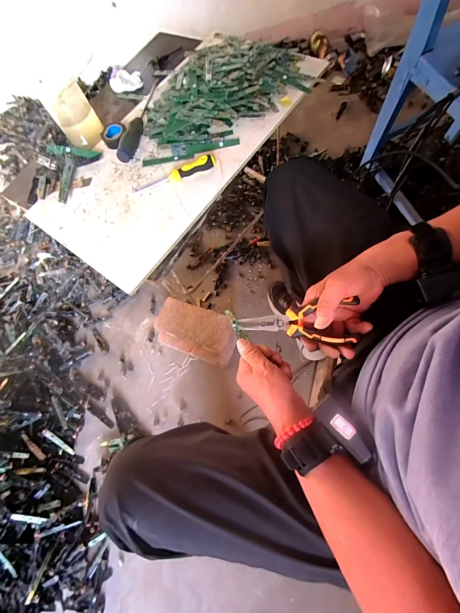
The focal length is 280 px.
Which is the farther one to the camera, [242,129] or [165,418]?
[165,418]

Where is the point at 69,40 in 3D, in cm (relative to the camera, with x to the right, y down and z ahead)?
(-59.7, -98.7, 105.0)

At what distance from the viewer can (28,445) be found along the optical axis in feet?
2.48

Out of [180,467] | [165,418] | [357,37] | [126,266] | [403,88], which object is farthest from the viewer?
[357,37]

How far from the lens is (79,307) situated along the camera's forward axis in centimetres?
92.0

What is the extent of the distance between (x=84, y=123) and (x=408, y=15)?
1054mm

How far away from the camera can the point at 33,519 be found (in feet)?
2.17

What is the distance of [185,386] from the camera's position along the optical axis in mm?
813

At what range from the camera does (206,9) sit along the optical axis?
97.6cm

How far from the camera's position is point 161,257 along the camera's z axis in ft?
1.49

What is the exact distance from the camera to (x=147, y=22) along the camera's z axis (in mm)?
1047

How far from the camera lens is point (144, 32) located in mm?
1074

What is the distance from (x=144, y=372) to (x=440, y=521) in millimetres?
756

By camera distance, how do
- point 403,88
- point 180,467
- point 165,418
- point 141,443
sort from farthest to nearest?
point 165,418
point 403,88
point 141,443
point 180,467

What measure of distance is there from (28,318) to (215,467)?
0.84 metres

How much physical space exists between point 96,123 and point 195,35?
2.857 feet

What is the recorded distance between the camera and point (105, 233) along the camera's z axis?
485 mm

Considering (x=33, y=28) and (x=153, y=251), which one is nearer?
(x=153, y=251)

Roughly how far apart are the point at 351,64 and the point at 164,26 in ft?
2.31

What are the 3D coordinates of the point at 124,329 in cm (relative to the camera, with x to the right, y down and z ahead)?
(-33.3, 7.2, 89.1)

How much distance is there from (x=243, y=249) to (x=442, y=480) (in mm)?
767

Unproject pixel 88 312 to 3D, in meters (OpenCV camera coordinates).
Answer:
(-0.457, 0.019, 0.917)

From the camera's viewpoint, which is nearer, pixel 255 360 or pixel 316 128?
pixel 255 360
